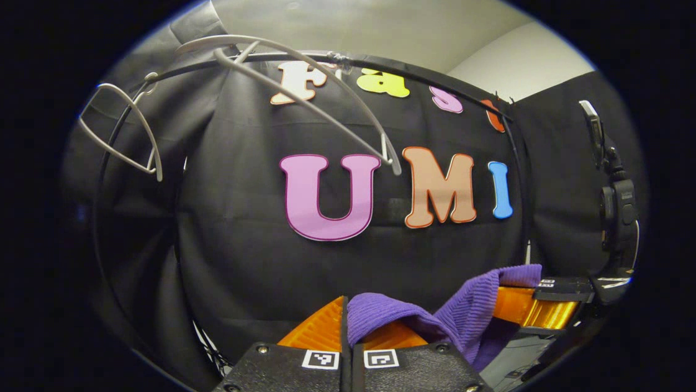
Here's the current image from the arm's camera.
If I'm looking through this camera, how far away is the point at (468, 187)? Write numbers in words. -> six hundred thirteen millimetres
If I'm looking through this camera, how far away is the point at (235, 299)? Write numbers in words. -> four hundred twenty-one millimetres
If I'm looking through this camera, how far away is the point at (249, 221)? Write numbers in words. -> four hundred ninety-three millimetres
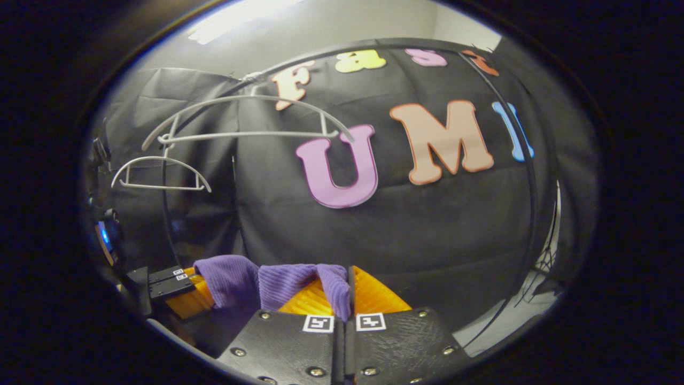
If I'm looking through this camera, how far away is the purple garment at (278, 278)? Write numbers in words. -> one hundred seventeen millimetres
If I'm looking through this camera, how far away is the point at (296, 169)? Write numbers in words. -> six hundred fourteen millimetres
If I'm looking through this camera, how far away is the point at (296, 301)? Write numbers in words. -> eighty-six millimetres
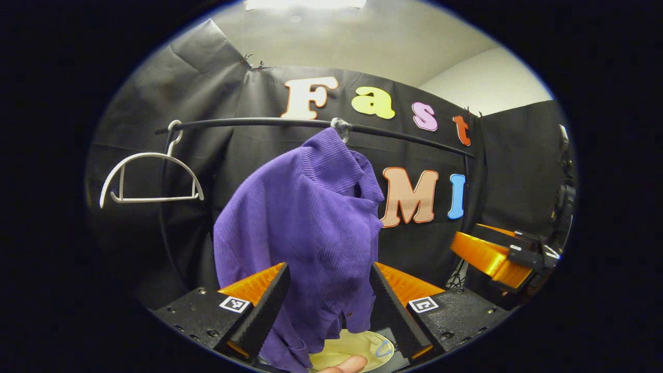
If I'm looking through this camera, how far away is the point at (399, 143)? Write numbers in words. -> six hundred seventy-one millimetres
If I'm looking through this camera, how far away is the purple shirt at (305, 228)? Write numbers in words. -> one hundred seventy-nine millimetres
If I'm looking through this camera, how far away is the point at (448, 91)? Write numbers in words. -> one thousand eighty-six millimetres
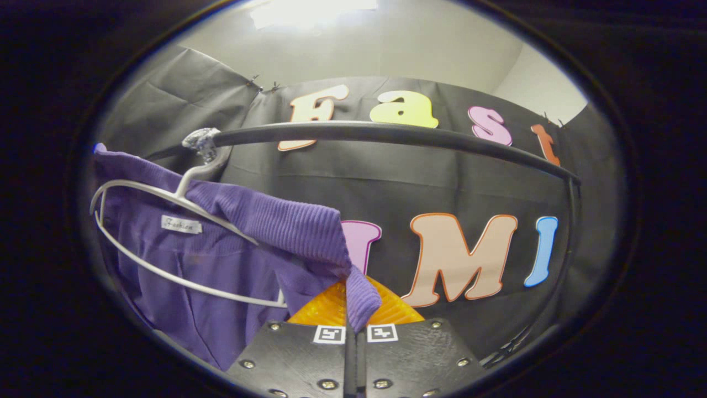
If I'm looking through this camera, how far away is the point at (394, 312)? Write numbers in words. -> eighty-three millimetres
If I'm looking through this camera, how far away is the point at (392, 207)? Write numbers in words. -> four hundred forty millimetres
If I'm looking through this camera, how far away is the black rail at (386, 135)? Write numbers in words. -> one hundred twenty-four millimetres
